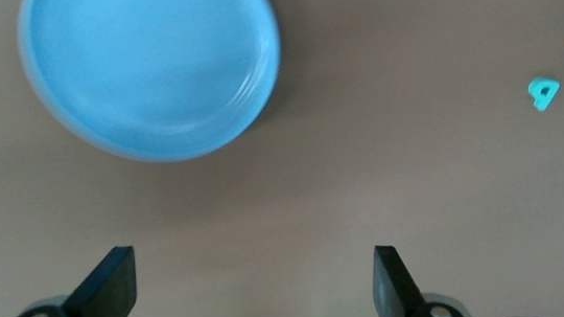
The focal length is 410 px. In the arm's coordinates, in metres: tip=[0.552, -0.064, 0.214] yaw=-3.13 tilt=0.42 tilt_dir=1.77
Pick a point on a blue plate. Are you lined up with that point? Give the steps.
Blue plate: at (148, 40)
Going straight down, the gripper lands at: (247, 59)
Error right in the picture: about -0.081 m
Error up in the picture: about 0.019 m
Picture right, in the arm's axes = (cos(yaw), sin(yaw)) = (cos(-3.13), sin(-3.13)) = (-1.000, -0.012)
Picture up, in the arm's axes = (-sin(yaw), cos(yaw)) = (0.012, -1.000)
Move = error right * picture right + error up * picture up = -0.081 * (-1.000, -0.012) + 0.019 * (0.012, -1.000) = (0.081, -0.018) m
New position = tip + move = (0.552, -0.064) + (0.081, -0.018) = (0.633, -0.082) m
Distance to move = sqrt(0.081^2 + (-0.018)^2) = 0.083 m
Lined up (within 0.02 m)? 0.083 >= 0.02, so no
